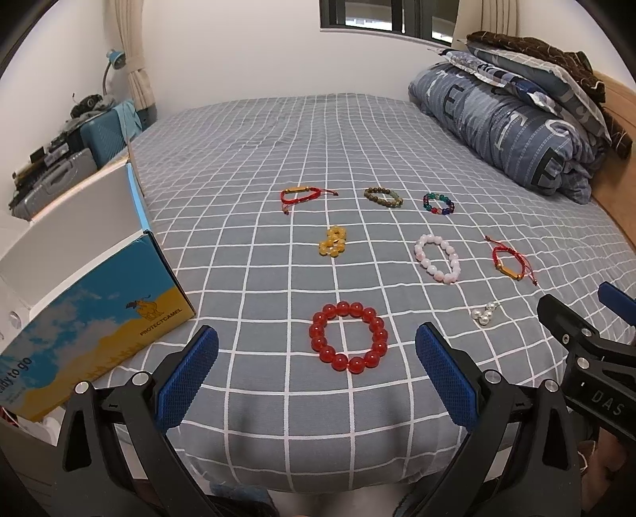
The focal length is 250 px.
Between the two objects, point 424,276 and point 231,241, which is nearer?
point 424,276

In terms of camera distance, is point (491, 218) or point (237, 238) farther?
point (491, 218)

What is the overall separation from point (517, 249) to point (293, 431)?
0.40 metres

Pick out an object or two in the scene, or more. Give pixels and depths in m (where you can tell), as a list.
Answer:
- open blue-and-yellow box (99,318)
- grey checked bed (247,207): 0.371 m
- red bead bracelet (349,336)

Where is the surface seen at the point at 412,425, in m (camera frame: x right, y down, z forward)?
(0.074, 0.127, 0.147)

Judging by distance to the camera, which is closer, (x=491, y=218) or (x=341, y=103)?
(x=491, y=218)

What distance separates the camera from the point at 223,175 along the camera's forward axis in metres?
0.48

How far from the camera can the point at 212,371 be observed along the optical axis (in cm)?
18.2

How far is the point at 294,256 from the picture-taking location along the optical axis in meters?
0.29

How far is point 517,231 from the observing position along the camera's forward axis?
0.32 meters

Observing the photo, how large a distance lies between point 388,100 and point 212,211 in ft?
3.55

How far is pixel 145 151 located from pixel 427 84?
123.1 centimetres

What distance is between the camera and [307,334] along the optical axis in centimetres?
21.2

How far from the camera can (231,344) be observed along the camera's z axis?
0.20 metres

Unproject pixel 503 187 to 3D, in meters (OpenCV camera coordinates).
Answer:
(0.458, -0.180, 0.449)

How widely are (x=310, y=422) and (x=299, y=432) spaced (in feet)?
0.04

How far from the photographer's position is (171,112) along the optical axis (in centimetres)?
101.8

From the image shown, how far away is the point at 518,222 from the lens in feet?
1.11
